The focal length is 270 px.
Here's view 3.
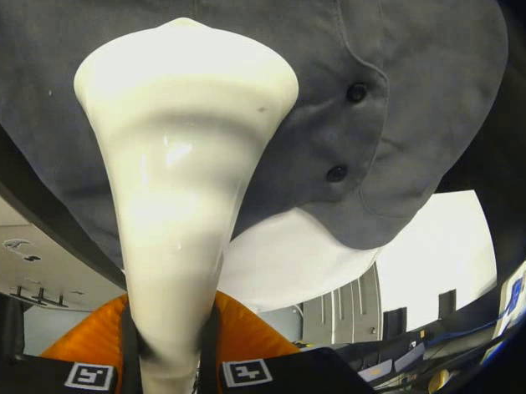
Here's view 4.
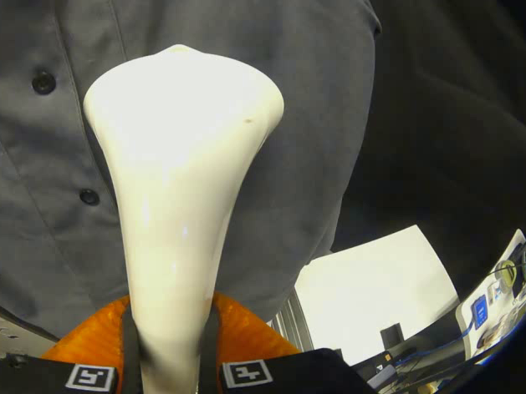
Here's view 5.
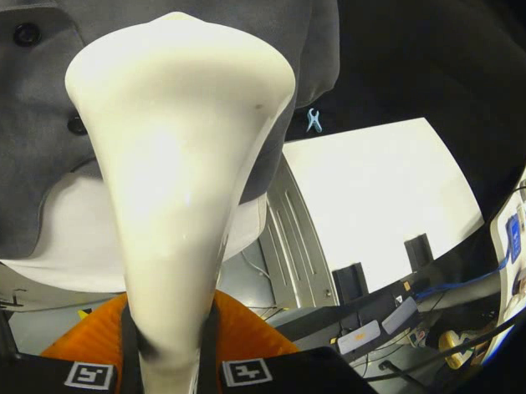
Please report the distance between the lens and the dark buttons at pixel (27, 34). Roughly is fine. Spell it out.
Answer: Seven centimetres.
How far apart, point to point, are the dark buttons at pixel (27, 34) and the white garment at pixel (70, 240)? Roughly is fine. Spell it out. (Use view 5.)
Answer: Twenty-two centimetres.
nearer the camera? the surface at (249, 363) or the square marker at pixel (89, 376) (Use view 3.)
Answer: The square marker at pixel (89, 376).
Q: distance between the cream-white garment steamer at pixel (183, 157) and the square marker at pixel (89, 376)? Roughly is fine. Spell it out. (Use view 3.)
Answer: Nine centimetres.
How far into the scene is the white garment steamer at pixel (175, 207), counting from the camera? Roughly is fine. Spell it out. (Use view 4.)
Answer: Ten centimetres.
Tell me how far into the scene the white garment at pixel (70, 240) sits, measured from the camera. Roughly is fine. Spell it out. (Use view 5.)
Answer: Twenty-two centimetres.
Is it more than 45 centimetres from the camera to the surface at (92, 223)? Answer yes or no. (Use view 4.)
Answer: No.
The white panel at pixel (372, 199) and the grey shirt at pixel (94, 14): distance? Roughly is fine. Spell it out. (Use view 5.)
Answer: Sixty centimetres.
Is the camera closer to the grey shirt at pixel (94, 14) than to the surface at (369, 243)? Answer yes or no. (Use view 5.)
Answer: Yes.
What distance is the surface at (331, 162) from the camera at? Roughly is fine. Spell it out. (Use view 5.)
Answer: Fifty-nine centimetres.
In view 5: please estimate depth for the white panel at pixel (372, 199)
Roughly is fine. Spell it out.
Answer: Fifty-eight centimetres.
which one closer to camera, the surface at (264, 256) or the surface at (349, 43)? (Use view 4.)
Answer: The surface at (349, 43).
